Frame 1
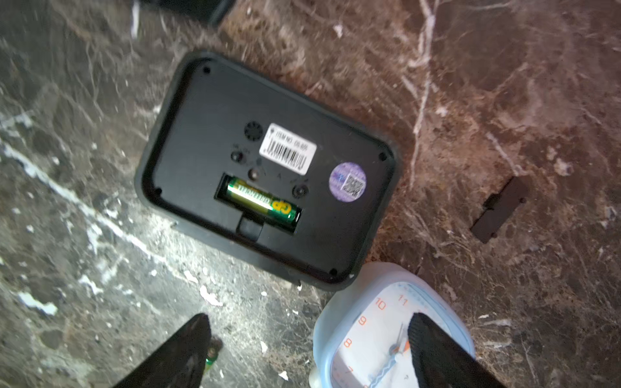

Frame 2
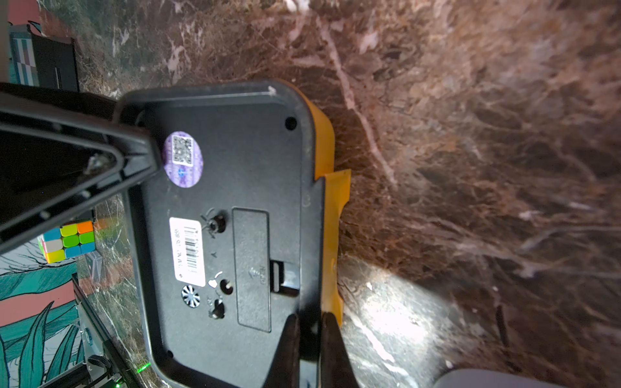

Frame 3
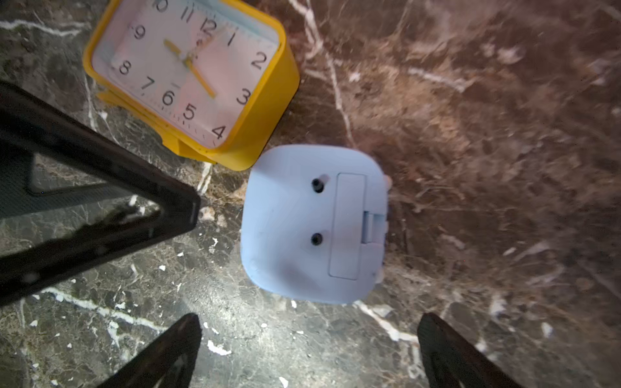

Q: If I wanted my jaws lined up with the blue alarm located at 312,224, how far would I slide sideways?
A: Looks like 0.2 centimetres to the right.
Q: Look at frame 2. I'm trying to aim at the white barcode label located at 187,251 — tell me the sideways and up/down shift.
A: Shift it 6.6 centimetres to the left and 1.2 centimetres up.
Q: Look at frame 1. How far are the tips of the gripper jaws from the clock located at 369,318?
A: 6.7 centimetres in a straight line.
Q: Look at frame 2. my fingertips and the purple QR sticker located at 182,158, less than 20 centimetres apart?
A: Yes
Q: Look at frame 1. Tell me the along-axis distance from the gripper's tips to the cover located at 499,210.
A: Around 9.4 centimetres forward.
